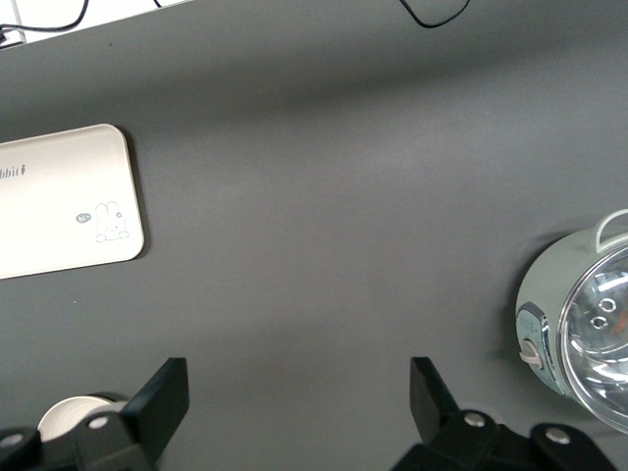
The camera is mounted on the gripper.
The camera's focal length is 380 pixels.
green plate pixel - no green plate in view
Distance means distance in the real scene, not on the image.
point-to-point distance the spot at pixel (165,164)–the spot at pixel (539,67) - 22.9 inches
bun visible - nope
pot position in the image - (583,340)
